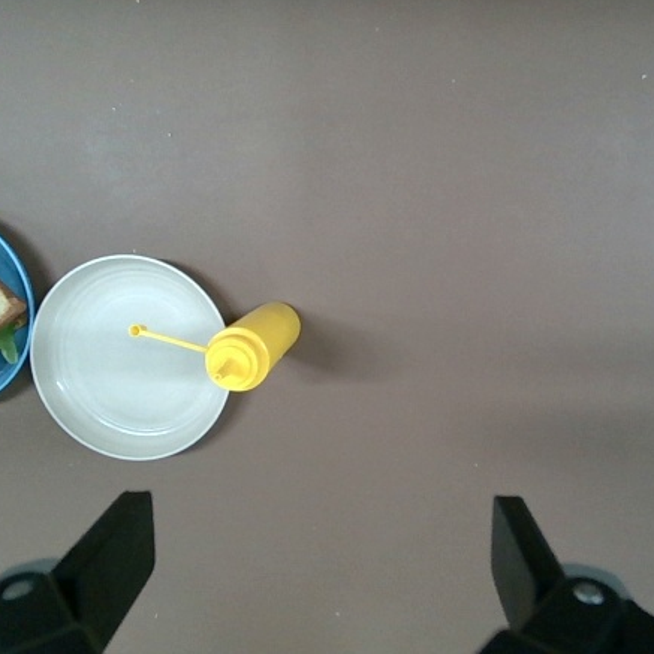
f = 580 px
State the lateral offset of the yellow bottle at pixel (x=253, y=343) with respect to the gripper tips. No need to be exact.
left: 66 mm
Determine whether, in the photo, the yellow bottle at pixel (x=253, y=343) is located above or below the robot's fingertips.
above
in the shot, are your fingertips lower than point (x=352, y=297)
yes
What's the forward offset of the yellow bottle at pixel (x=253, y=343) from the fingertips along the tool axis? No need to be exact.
252 mm
